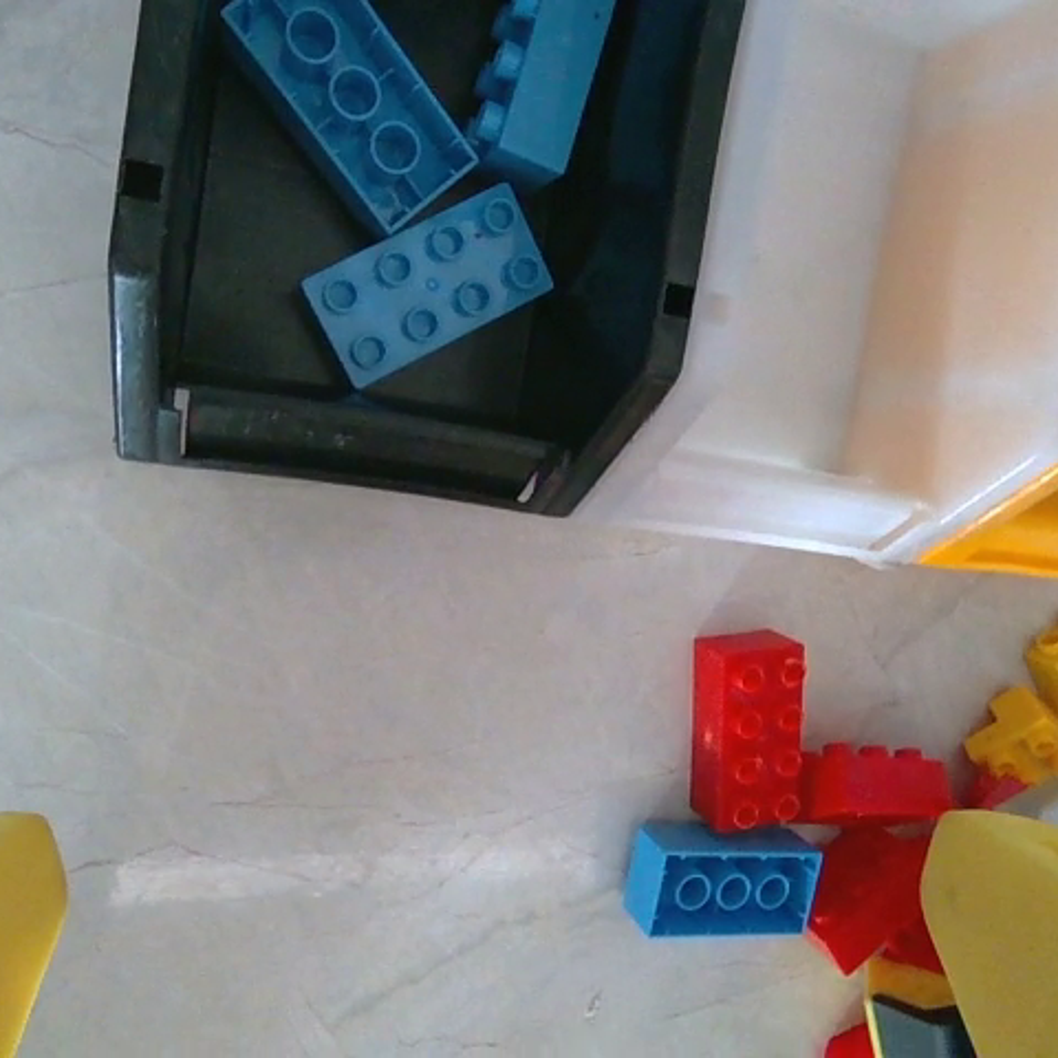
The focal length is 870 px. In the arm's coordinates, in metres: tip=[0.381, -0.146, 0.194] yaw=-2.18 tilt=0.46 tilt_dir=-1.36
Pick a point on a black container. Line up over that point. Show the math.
Black container: at (245, 247)
Spot straight below the gripper: (299, 584)
Gap right in the image ≈ -0.013 m
Gap up in the image ≈ 0.095 m
Image right, in the arm's axes = (cos(yaw), sin(yaw)) = (cos(-2.18), sin(-2.18)) = (-0.572, -0.820)
Image up, in the arm's axes = (-sin(yaw), cos(yaw)) = (0.820, -0.572)
Move = gap right × image right + gap up × image up = -0.013 × (-0.572, -0.820) + 0.095 × (0.820, -0.572) = (0.085, -0.044) m
Target = tip + move = (0.381, -0.146) + (0.085, -0.044) = (0.466, -0.190) m
Length of the move = √(0.085² + (-0.044)²) = 0.096 m
Lined up already (within 0.02 m)? 0.096 ≥ 0.02, so no
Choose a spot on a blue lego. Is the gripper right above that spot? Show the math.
Blue lego: at (697, 882)
Spot straight below the gripper: (299, 584)
Gap right in the image ≈ 0.128 m
Gap up in the image ≈ -0.110 m
Image right, in the arm's axes = (cos(yaw), sin(yaw)) = (cos(-2.18), sin(-2.18)) = (-0.572, -0.820)
Image up, in the arm's axes = (-sin(yaw), cos(yaw)) = (0.820, -0.572)
Move = gap right × image right + gap up × image up = 0.128 × (-0.572, -0.820) + (-0.110) × (0.820, -0.572) = (-0.163, -0.042) m
Target = tip + move = (0.381, -0.146) + (-0.163, -0.042) = (0.218, -0.188) m
Length of the move = √((-0.163)² + (-0.042)²) = 0.168 m
Lined up (within 0.02 m)? 0.168 ≥ 0.02, so no
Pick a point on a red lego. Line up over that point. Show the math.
Red lego: at (746, 772)
Spot straight below the gripper: (299, 584)
Gap right in the image ≈ 0.141 m
Gap up in the image ≈ -0.069 m
Image right, in the arm's axes = (cos(yaw), sin(yaw)) = (cos(-2.18), sin(-2.18)) = (-0.572, -0.820)
Image up, in the arm's axes = (-sin(yaw), cos(yaw)) = (0.820, -0.572)
Move = gap right × image right + gap up × image up = 0.141 × (-0.572, -0.820) + (-0.069) × (0.820, -0.572) = (-0.137, -0.076) m
Target = tip + move = (0.381, -0.146) + (-0.137, -0.076) = (0.244, -0.222) m
Length of the move = √((-0.137)² + (-0.076)²) = 0.157 m
Lined up already (within 0.02 m)? 0.157 ≥ 0.02, so no
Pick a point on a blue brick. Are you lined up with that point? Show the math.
Blue brick: at (325, 60)
Spot straight below the gripper: (299, 584)
Gap right in the image ≈ 0.006 m
Gap up in the image ≈ 0.136 m
Image right, in the arm's axes = (cos(yaw), sin(yaw)) = (cos(-2.18), sin(-2.18)) = (-0.572, -0.820)
Image up, in the arm's axes = (-sin(yaw), cos(yaw)) = (0.820, -0.572)
Move = gap right × image right + gap up × image up = 0.006 × (-0.572, -0.820) + 0.136 × (0.820, -0.572) = (0.108, -0.083) m
Target = tip + move = (0.381, -0.146) + (0.108, -0.083) = (0.489, -0.229) m
Length of the move = √(0.108² + (-0.083)²) = 0.136 m
Lined up (within 0.02 m)? 0.136 ≥ 0.02, so no
